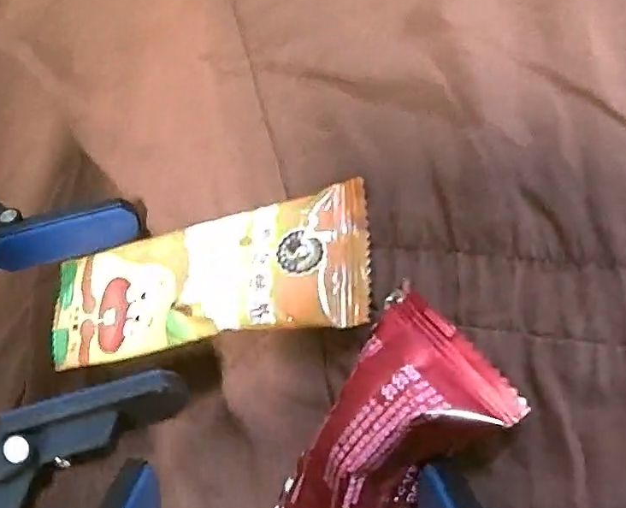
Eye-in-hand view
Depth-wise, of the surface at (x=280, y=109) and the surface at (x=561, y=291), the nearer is the surface at (x=561, y=291).
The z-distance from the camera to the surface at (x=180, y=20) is 22.6 cm.
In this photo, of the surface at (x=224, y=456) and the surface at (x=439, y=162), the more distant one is the surface at (x=224, y=456).
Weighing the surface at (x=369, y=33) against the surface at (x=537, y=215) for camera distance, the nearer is the surface at (x=537, y=215).
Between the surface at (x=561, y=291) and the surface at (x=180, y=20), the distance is 20.3 cm.
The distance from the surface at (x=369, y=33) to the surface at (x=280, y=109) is 4.1 cm.
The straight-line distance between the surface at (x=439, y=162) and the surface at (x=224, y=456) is 11.3 cm.
